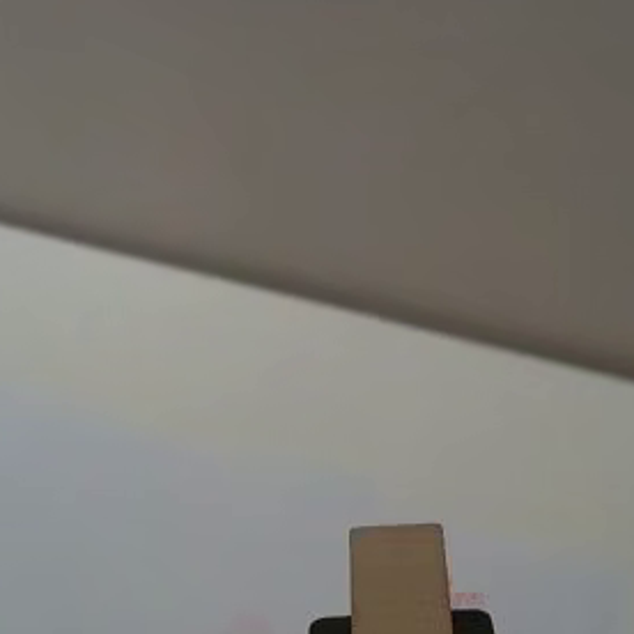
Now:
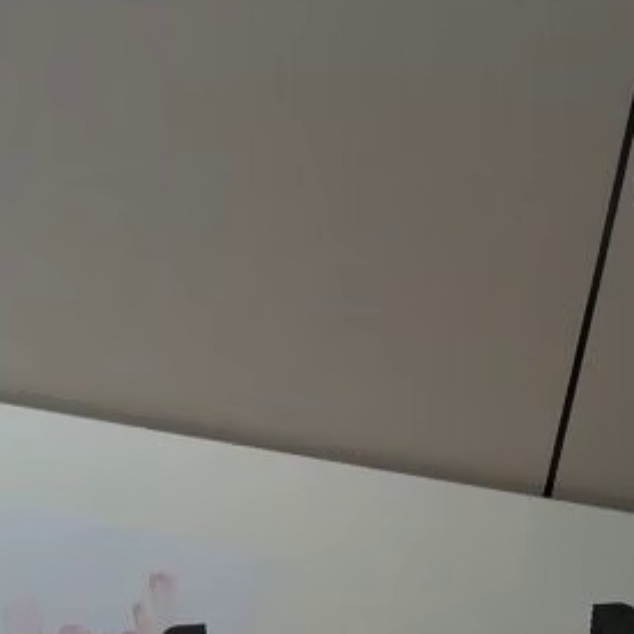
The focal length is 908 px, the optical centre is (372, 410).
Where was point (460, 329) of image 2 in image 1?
out of view
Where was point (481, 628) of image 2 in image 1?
out of view
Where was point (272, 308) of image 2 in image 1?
[628, 157]
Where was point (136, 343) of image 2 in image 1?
[396, 198]
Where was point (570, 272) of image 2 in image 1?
out of view
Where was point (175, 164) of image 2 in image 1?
out of view
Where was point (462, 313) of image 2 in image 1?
out of view
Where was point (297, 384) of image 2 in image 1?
out of view
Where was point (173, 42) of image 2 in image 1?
out of view
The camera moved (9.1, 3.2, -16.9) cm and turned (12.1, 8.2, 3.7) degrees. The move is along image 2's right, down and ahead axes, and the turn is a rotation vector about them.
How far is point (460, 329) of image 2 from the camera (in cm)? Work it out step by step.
In image 1: out of view, so can't triangulate
Depth ≈ 47.5 cm
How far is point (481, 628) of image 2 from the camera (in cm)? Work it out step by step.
In image 1: out of view, so can't triangulate
Depth ≈ 41.8 cm
